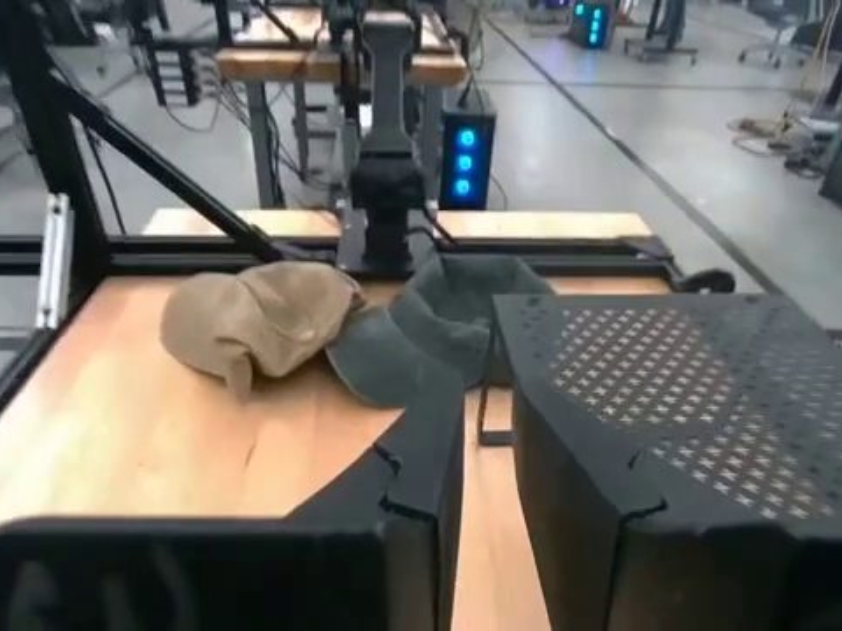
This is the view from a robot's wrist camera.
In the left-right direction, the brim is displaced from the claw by 6 cm to the left.
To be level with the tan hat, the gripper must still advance 39 cm.
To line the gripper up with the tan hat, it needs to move 18 cm to the left.
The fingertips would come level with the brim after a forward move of 39 cm.
